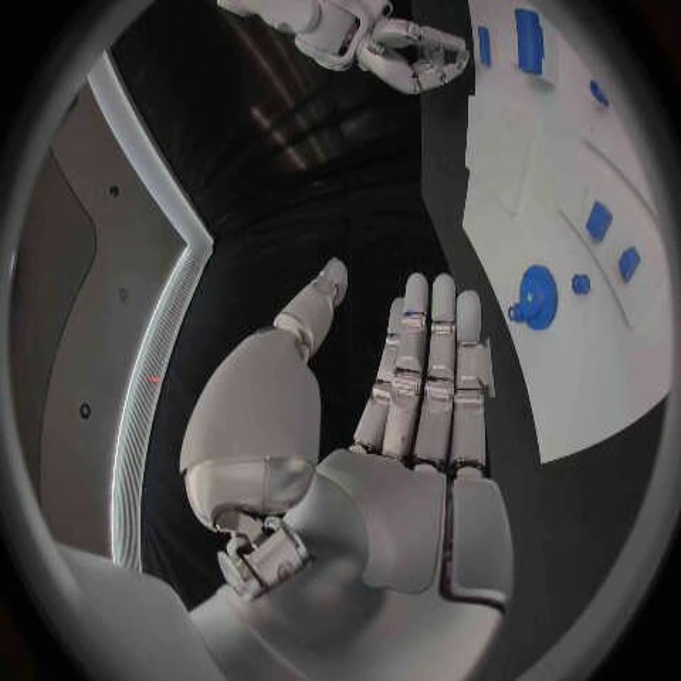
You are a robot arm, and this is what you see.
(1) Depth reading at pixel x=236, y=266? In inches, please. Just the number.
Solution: 46.1
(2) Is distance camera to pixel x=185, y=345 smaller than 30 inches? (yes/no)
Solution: no
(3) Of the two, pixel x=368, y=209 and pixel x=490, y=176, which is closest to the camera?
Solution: pixel x=490, y=176
